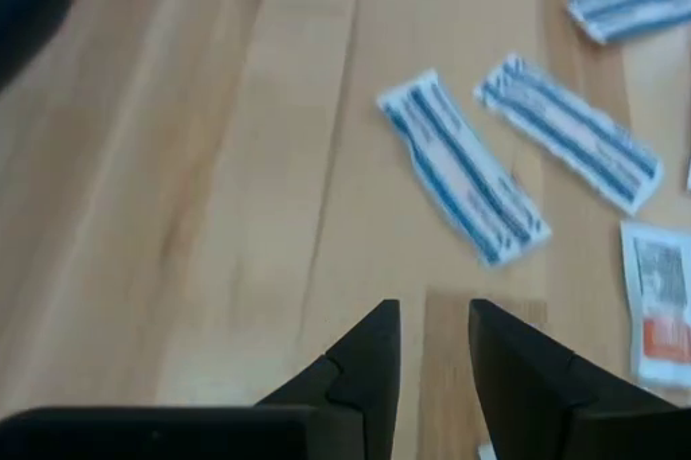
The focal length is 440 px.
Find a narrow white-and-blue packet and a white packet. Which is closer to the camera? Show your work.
Narrow white-and-blue packet: pixel (519, 92), depth ≈ 20.2 cm
White packet: pixel (671, 358), depth ≈ 16.4 cm
Compare the depths: 16.4 < 20.2
Closer to the camera: white packet
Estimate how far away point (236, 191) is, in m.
0.172
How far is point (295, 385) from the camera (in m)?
0.064
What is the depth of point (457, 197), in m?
0.180
